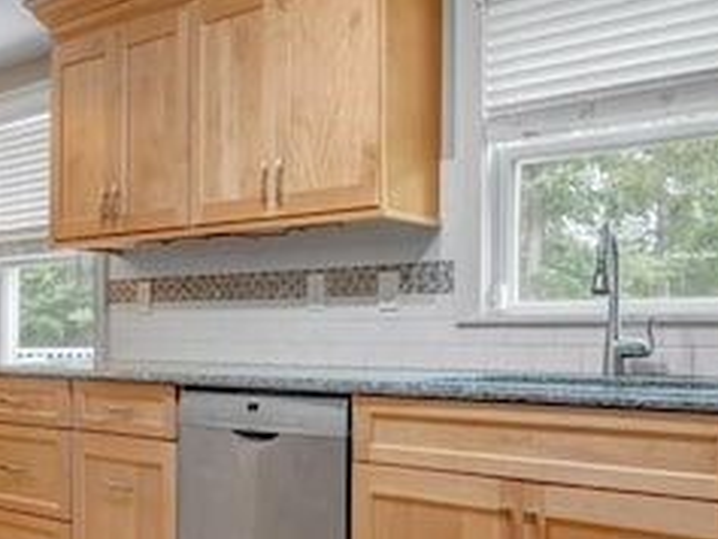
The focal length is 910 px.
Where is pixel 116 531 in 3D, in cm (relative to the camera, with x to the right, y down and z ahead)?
(-74, 82, 282)

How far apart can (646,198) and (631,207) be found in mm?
49

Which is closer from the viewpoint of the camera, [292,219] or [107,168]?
[292,219]

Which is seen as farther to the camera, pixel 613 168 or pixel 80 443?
pixel 80 443

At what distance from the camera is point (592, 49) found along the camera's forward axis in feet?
8.23

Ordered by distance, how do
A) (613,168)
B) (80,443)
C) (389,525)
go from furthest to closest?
1. (80,443)
2. (613,168)
3. (389,525)

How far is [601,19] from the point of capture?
2.50m

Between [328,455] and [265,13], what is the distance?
142cm

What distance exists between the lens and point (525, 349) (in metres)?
2.56

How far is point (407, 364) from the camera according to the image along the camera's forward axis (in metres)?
2.84

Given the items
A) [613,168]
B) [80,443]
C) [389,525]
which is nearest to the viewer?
[389,525]

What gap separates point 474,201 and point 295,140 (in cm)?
57

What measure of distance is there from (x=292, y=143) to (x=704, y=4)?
1216 mm

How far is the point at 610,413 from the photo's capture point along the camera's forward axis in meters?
1.78

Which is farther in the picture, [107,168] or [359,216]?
[107,168]

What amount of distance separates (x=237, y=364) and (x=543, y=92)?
1.50 m

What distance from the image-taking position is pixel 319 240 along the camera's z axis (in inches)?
123

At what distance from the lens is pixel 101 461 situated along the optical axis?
2.90 m

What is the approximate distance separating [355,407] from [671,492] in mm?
815

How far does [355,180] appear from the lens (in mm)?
2635

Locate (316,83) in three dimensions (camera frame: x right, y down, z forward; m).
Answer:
(-0.11, -0.54, 2.75)

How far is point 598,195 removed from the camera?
253 centimetres

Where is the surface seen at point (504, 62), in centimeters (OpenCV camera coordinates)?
(43, -60, 268)
